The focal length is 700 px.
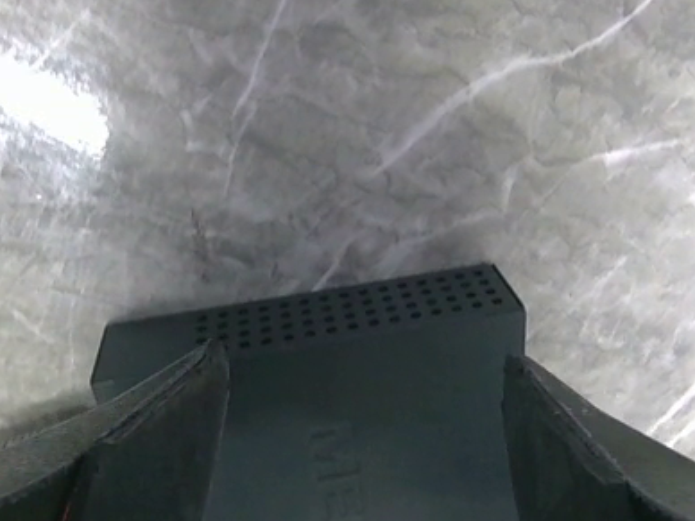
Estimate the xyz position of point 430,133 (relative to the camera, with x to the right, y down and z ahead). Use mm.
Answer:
(20, -30, 166)

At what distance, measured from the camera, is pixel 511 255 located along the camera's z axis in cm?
18.5

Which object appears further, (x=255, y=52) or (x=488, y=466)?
(x=488, y=466)

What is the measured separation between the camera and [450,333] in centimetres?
16.3

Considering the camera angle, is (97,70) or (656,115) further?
(656,115)

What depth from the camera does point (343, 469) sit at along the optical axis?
176mm

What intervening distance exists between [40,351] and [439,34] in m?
0.122

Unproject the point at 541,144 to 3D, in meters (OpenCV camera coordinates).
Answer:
(0.048, -0.029, 0.172)

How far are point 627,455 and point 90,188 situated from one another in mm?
126

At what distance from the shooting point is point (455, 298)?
17.0 cm

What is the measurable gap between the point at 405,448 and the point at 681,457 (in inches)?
3.73

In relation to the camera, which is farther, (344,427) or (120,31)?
(344,427)

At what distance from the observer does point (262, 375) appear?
160mm

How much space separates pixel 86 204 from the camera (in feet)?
0.532

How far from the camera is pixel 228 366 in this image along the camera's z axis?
0.158m

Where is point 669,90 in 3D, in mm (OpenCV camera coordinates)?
(80, -42, 171)

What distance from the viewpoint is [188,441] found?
0.125 m

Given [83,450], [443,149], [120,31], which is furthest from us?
[443,149]

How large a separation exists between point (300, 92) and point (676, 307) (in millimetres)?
127

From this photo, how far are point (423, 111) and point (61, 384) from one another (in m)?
0.113

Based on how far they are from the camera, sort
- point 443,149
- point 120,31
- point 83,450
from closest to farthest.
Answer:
point 83,450 < point 120,31 < point 443,149

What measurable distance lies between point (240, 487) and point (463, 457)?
57 millimetres

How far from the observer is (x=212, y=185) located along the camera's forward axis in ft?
0.539
